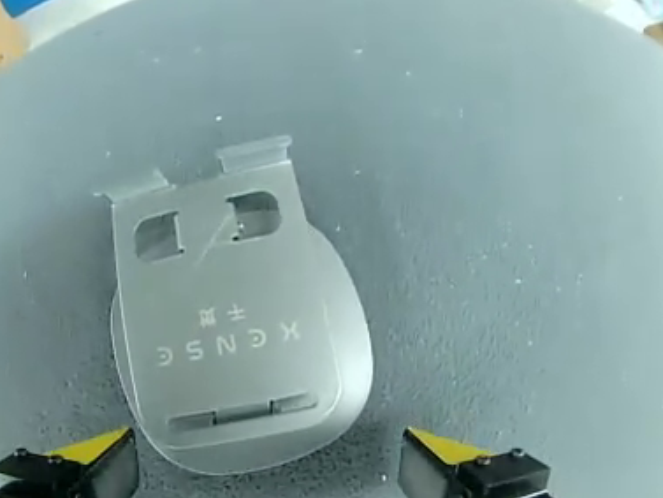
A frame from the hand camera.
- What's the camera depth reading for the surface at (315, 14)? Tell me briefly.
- Maybe 16.2 cm.
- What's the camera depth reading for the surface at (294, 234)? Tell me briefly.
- Maybe 10.7 cm.
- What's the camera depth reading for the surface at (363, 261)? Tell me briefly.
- Maybe 13.1 cm.
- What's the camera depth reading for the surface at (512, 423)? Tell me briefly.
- Maybe 12.2 cm.
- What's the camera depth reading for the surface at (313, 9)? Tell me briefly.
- Maybe 16.3 cm.
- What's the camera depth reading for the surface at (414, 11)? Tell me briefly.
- Maybe 17.2 cm.
